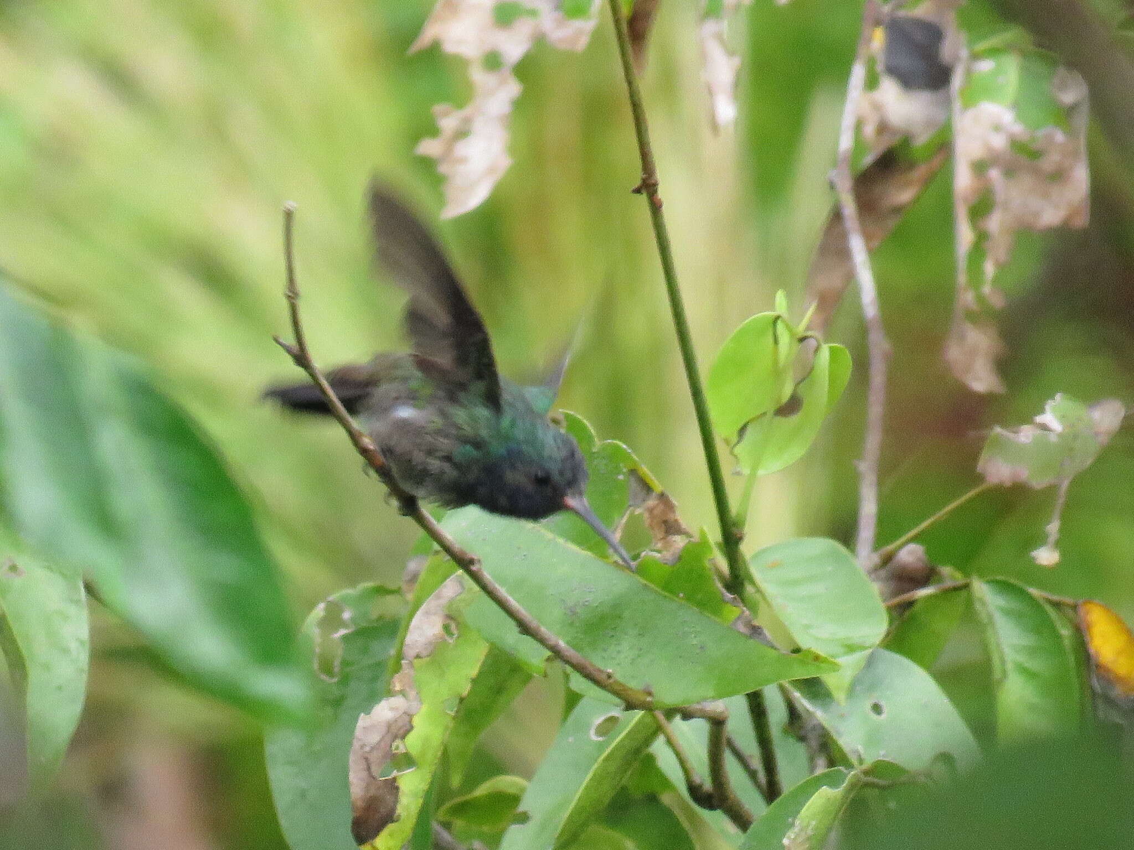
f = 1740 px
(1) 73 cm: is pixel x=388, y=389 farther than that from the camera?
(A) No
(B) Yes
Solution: (A) No
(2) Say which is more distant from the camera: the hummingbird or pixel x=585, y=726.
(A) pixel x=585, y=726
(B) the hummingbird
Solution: (B) the hummingbird
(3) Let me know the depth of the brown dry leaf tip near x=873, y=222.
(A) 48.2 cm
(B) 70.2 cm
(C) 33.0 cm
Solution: (C) 33.0 cm
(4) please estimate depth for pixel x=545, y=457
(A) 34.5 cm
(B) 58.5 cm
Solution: (A) 34.5 cm
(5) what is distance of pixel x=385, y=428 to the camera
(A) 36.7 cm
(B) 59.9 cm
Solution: (A) 36.7 cm
